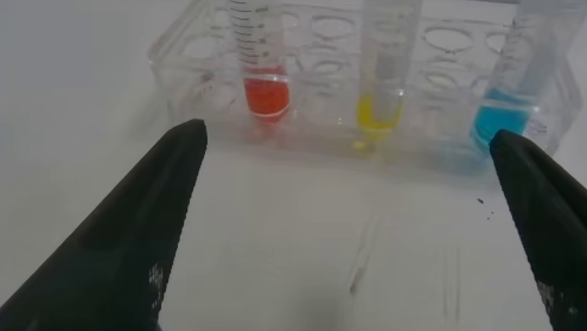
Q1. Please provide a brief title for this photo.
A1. Tubes of Coloured Liquid in a Rack

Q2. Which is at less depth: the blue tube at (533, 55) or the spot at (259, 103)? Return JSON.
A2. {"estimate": "blue tube at (533, 55)"}

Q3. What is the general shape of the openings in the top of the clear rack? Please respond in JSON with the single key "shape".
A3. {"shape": "round"}

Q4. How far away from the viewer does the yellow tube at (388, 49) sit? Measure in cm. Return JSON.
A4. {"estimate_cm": 19}

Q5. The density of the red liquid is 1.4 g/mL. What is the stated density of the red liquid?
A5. 1.4 g/mL

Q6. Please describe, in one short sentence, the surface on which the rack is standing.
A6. The rack is standing on a smooth, whitish surface.

